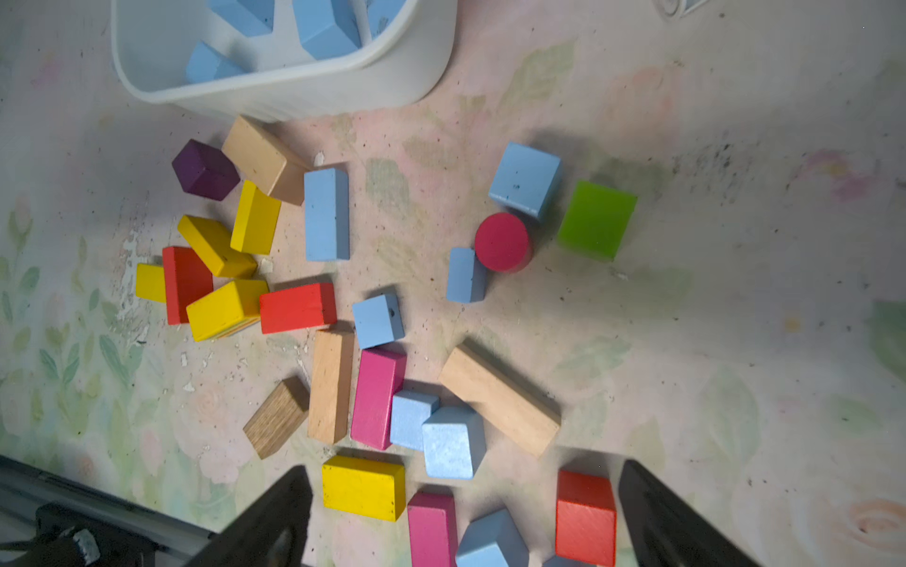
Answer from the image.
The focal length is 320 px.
In the camera image, which side of the blue brick at (526,180) is the hand on: right or left? Answer: left
Which is it in the photo: is the blue brick at (526,180) to the left or to the right of the glossy purple cube at (205,170)? Answer: right
to bring the glossy purple cube at (205,170) to the blue brick at (526,180), closer to camera or farther from camera? Answer: closer
